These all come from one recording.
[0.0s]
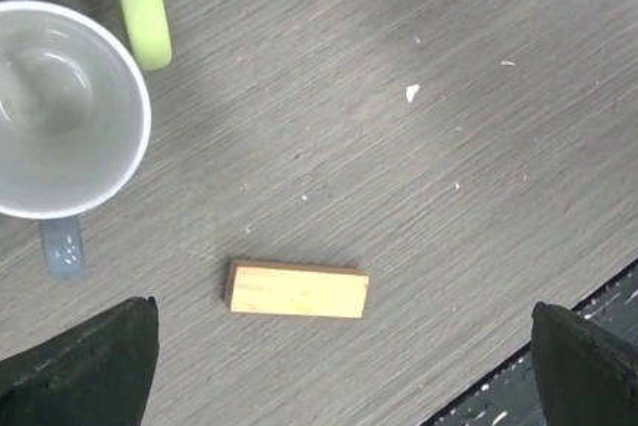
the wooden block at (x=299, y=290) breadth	28 millimetres
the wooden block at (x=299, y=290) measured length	77 millimetres
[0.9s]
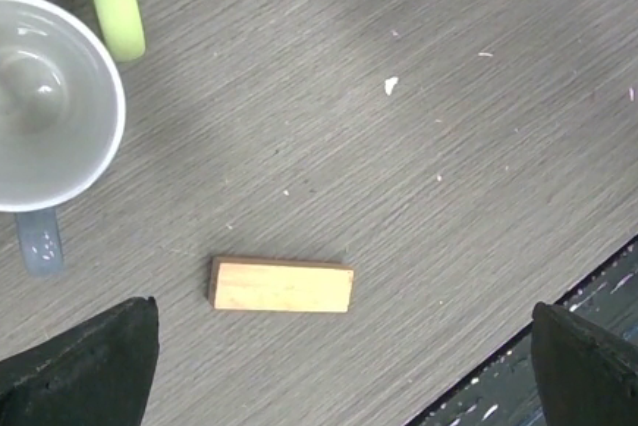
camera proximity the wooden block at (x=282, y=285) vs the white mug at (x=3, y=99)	the white mug
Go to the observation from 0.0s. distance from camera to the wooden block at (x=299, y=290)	334 millimetres
